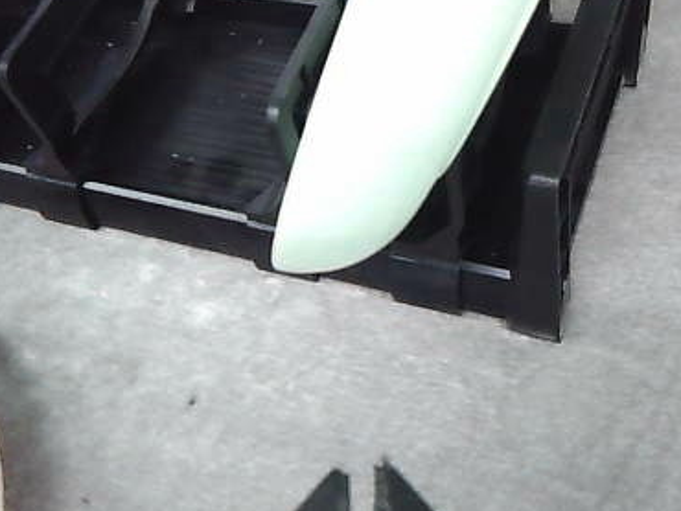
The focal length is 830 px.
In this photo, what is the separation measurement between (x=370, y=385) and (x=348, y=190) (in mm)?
110

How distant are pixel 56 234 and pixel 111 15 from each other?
104 mm

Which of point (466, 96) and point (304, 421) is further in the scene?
point (304, 421)

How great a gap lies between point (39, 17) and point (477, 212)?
0.147 meters

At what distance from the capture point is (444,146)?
0.547 feet

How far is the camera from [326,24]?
9.61 inches

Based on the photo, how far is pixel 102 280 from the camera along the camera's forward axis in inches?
11.96

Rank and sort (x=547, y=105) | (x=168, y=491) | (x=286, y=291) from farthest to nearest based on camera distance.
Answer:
(x=286, y=291)
(x=168, y=491)
(x=547, y=105)

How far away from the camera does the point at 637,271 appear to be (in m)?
0.260

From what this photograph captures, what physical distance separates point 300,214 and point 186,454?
12.2 centimetres

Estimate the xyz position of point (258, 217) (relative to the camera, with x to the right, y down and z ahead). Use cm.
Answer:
(-2.7, -1.2, 27.5)

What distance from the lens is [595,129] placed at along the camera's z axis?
25.2cm

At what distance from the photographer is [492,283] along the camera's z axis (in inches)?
9.80

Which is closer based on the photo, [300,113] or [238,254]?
[300,113]

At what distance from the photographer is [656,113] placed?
0.292 metres

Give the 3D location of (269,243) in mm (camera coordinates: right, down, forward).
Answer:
(-24, -4, 279)

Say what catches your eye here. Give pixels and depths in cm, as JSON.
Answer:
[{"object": "black dish rack", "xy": [196, 136], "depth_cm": 32.7}]

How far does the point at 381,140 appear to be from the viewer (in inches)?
6.01
